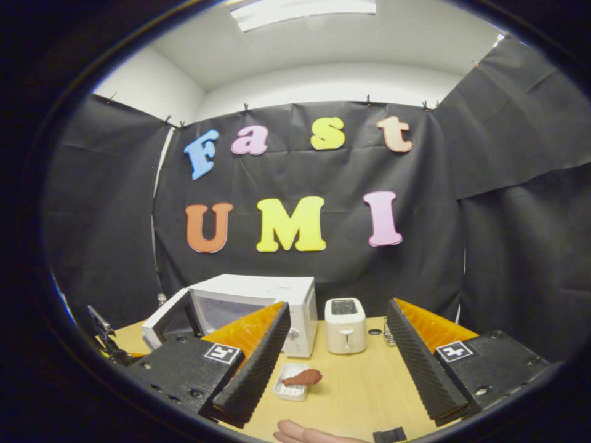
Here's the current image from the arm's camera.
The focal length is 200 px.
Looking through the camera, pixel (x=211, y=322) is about 62.9 cm away.
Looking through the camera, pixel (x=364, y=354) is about 48.2 cm away.
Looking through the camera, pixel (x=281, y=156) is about 107.9 cm away.
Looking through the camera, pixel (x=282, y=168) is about 107.2 cm away.
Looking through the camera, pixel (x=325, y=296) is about 95.1 cm away.
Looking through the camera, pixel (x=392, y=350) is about 46.8 cm away.
